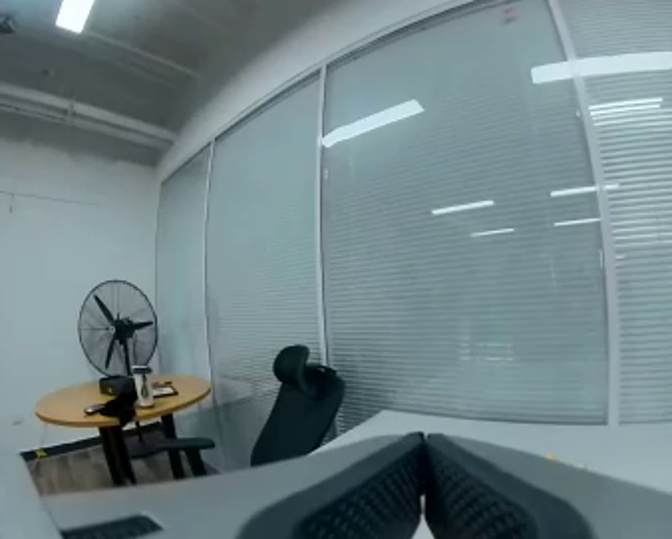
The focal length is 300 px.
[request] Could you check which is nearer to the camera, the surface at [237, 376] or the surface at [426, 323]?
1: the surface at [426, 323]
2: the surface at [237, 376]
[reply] 1: the surface at [426, 323]
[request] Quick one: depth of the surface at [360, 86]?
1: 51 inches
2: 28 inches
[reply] 1: 51 inches
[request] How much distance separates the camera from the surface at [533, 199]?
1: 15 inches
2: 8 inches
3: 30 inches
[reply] 3: 30 inches
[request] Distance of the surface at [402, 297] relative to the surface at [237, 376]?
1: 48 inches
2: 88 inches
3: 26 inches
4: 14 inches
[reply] 1: 48 inches
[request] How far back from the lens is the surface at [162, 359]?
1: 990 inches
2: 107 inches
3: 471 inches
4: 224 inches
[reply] 2: 107 inches
